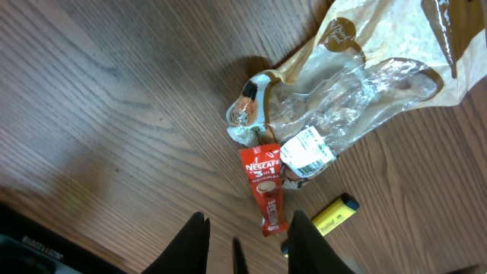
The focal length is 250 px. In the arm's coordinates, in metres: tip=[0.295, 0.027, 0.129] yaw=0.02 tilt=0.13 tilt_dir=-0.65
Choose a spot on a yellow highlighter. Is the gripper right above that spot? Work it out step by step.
Yellow highlighter: pixel (345, 205)
Spot straight below the gripper: (229, 114)
Error right in the picture ≈ 0.130 m
Error up in the picture ≈ -0.133 m
Picture right, in the arm's axes = (cos(yaw), sin(yaw)) = (cos(0.02), sin(0.02)) = (1.000, 0.020)
Picture up, in the arm's axes = (-sin(yaw), cos(yaw)) = (-0.020, 1.000)
Move = error right * picture right + error up * picture up = 0.130 * (1.000, 0.020) + (-0.133) * (-0.020, 1.000) = (0.133, -0.130) m
New position = tip + move = (0.295, 0.027) + (0.133, -0.130) = (0.428, -0.103) m
Distance to move = sqrt(0.133^2 + (-0.130)^2) = 0.186 m
Lined up (within 0.02 m)? 0.186 >= 0.02, so no
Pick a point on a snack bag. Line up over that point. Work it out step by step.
Snack bag: pixel (391, 60)
Spot straight below the gripper: (229, 114)
Error right in the picture ≈ 0.119 m
Error up in the picture ≈ 0.036 m
Picture right, in the arm's axes = (cos(yaw), sin(yaw)) = (cos(0.02), sin(0.02)) = (1.000, 0.020)
Picture up, in the arm's axes = (-sin(yaw), cos(yaw)) = (-0.020, 1.000)
Move = error right * picture right + error up * picture up = 0.119 * (1.000, 0.020) + 0.036 * (-0.020, 1.000) = (0.118, 0.038) m
New position = tip + move = (0.295, 0.027) + (0.118, 0.038) = (0.413, 0.065) m
Distance to move = sqrt(0.118^2 + 0.038^2) = 0.124 m
Lined up before moving (within 0.02 m)? 0.124 >= 0.02, so no
